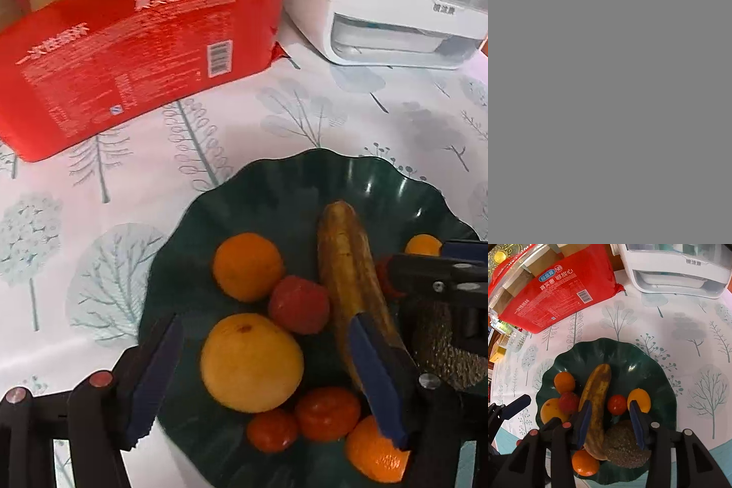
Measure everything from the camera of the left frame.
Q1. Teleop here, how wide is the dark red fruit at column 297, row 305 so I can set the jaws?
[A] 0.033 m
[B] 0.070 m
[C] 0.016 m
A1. [A]

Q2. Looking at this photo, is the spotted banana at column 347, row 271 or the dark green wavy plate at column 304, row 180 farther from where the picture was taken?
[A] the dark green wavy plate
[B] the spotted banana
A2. [A]

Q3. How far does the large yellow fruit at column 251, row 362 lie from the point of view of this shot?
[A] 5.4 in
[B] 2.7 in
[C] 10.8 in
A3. [A]

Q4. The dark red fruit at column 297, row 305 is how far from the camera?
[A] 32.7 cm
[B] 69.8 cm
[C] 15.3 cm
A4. [C]

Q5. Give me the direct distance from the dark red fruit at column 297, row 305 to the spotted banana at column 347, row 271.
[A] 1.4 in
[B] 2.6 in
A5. [A]

